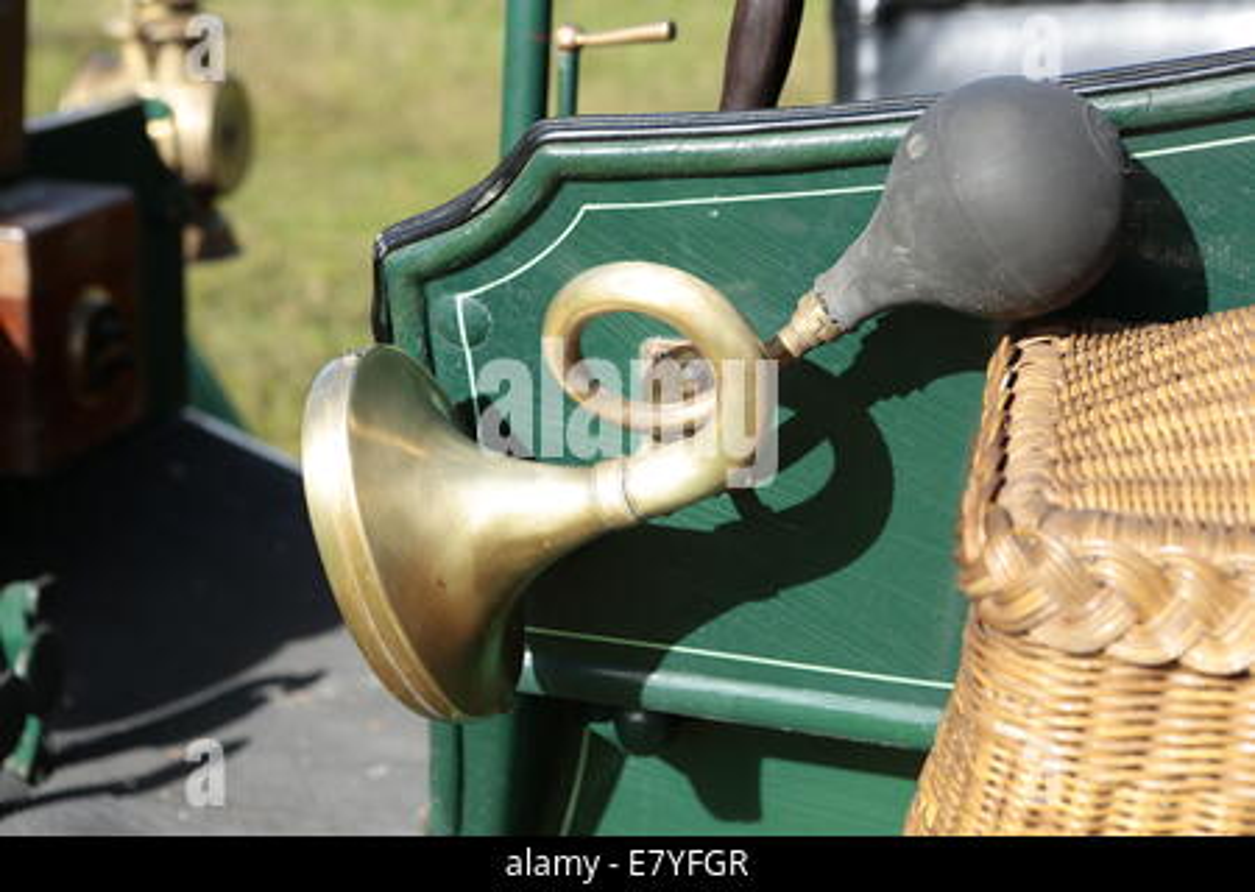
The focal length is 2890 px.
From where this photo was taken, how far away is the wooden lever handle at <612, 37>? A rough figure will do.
1.5 metres
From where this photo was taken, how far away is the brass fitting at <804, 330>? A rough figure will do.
1.3 metres
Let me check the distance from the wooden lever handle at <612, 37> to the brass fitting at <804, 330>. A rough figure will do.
0.3 metres
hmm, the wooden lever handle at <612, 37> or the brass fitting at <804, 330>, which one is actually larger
the wooden lever handle
